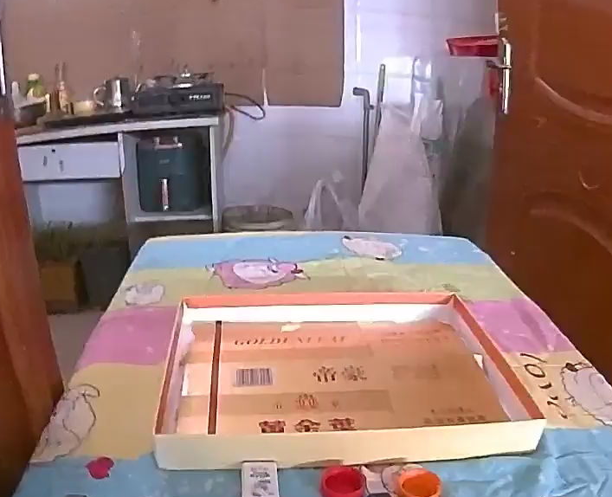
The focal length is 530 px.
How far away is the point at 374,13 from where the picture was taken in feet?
7.189

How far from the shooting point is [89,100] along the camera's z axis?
2.143m

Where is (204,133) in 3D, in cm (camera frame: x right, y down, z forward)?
(-36.0, -43.3, 192.2)

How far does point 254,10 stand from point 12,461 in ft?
7.108

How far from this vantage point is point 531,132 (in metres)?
1.093

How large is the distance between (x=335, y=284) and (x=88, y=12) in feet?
6.621

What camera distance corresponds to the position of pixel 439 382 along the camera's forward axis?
462mm

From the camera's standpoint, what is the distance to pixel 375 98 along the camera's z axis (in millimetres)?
2294

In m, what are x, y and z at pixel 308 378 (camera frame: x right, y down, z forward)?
(0.003, 0.114, 0.459)

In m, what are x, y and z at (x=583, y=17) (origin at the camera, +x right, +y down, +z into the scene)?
(0.525, -0.458, 0.838)

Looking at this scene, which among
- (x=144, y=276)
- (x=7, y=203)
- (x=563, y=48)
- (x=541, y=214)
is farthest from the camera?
(x=541, y=214)

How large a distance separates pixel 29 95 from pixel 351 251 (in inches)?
75.56

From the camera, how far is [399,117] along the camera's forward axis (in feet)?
5.920

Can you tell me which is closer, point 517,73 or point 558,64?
point 558,64

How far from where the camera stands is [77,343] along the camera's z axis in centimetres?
174.7

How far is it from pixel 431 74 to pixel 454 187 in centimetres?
72.4

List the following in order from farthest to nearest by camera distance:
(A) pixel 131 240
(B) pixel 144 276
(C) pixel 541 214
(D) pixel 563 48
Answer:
(A) pixel 131 240 → (C) pixel 541 214 → (D) pixel 563 48 → (B) pixel 144 276

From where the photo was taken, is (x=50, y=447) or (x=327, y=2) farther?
(x=327, y=2)

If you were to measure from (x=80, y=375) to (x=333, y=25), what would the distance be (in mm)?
2087

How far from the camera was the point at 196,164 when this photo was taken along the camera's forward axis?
193.6cm

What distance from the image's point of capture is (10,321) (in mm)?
352

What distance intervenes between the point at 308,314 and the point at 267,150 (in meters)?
1.797

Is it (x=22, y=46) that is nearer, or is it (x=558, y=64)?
(x=558, y=64)
